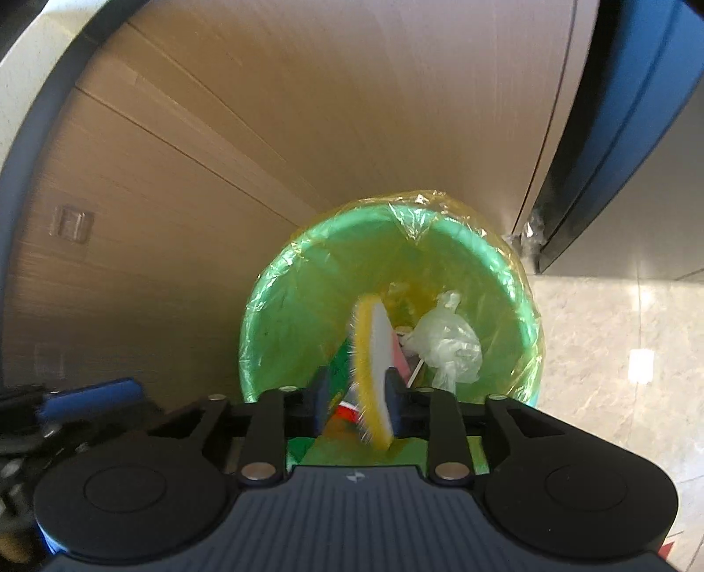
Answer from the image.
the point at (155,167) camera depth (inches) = 10.1
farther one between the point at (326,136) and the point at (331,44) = point at (326,136)
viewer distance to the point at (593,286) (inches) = 23.7
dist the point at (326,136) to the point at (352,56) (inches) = 5.0
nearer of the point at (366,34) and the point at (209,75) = point at (366,34)
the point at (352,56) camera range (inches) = 8.7
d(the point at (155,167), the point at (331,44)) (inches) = 7.8
